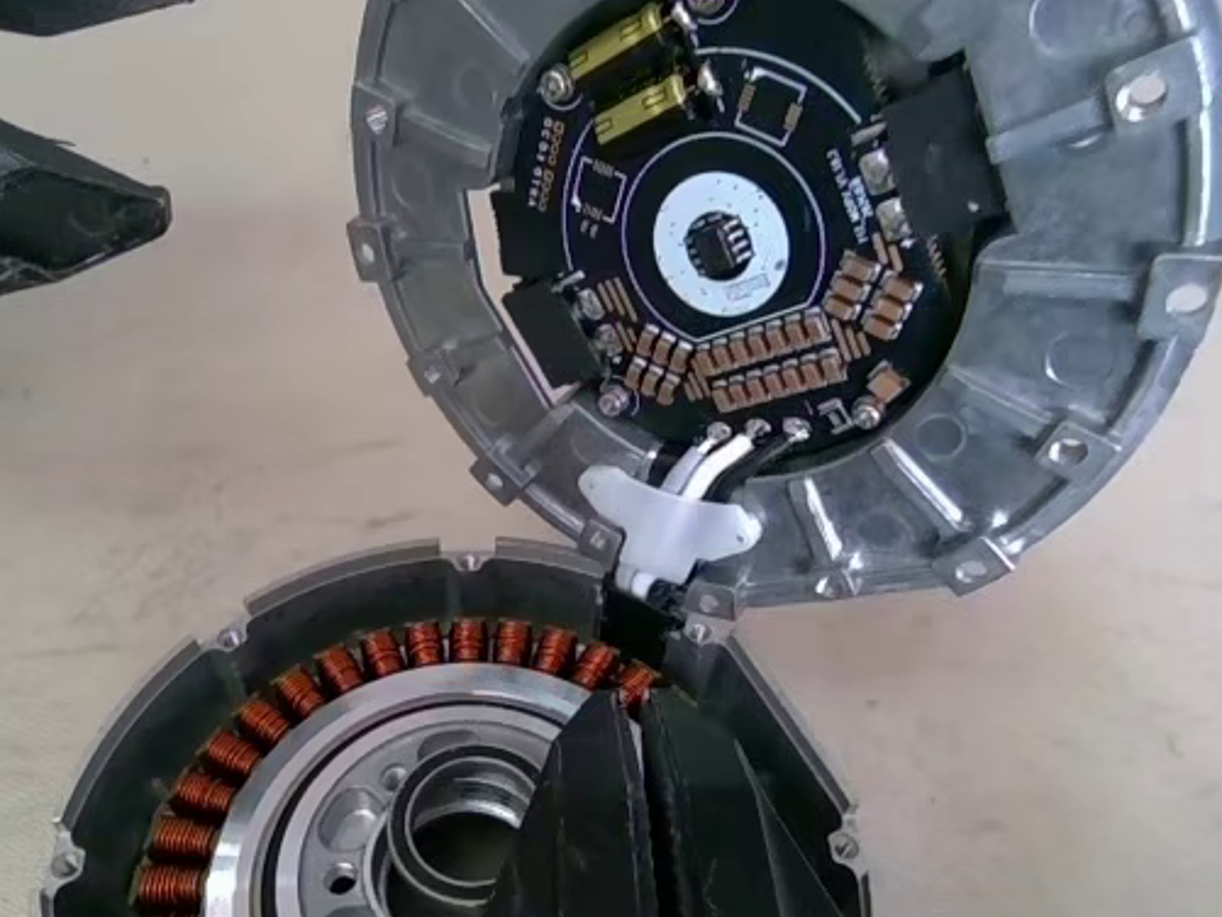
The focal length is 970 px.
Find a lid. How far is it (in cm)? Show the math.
Location: (852, 284)
Opposite edges: (389, 307), (1211, 307)
Span in the image = 1211 - 389 = 822 px
True span ≈ 8.8 cm
Distance = focal length · true span / span in the image = 970 · 8.8 / 822 = 10.4 cm
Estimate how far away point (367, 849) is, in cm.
10.9
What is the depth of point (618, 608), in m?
0.131
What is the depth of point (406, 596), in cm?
13.4
